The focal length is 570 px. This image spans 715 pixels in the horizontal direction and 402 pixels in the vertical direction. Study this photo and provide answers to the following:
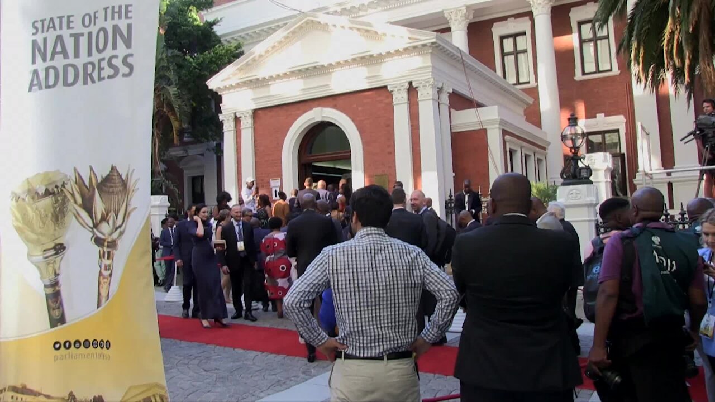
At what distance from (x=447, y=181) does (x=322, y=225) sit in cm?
1079

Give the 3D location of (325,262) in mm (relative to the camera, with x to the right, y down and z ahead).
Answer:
(-167, 318, 2982)

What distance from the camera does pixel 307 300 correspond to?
294 centimetres

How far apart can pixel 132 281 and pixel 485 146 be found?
51.0 feet

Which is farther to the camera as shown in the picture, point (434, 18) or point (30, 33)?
point (434, 18)

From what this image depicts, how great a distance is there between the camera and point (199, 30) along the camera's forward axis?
29062 mm

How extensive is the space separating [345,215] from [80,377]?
705 cm

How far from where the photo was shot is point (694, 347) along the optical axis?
3619 millimetres

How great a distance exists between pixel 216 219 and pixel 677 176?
18.0m

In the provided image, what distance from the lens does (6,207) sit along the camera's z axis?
352 cm

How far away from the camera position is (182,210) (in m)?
32.1

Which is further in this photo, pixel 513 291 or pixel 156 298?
pixel 156 298

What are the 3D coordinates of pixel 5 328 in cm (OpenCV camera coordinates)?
(-216, 78, 352)

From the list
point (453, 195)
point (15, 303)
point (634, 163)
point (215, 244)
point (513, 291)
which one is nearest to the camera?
point (513, 291)

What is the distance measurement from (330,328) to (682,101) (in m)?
23.6

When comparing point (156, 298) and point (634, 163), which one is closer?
point (156, 298)

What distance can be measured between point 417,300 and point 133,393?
6.12 feet

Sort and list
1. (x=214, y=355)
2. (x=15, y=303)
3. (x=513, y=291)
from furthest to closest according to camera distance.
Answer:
(x=214, y=355) > (x=15, y=303) > (x=513, y=291)

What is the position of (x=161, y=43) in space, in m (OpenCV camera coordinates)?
(-7.33, -5.89, 21.42)

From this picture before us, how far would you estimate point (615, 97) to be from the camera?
25578 mm

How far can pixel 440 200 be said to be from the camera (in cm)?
1653

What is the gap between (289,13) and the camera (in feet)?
95.1

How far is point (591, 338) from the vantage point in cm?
725
